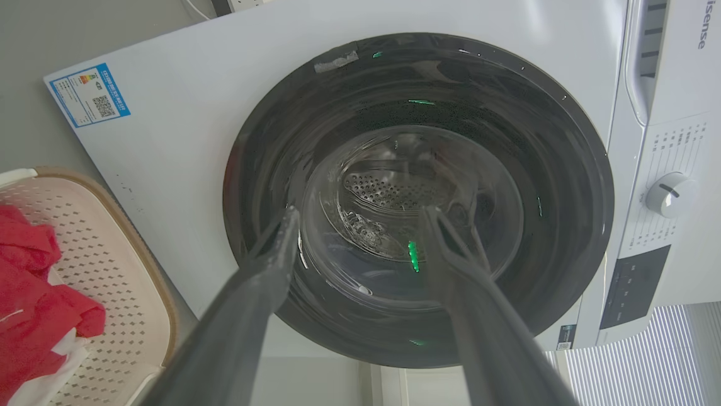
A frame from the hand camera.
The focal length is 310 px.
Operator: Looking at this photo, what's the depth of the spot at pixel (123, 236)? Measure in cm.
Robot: about 38.7 cm
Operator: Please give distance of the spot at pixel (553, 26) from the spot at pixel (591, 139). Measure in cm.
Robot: about 12.4 cm
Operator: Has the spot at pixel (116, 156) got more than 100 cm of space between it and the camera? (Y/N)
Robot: N
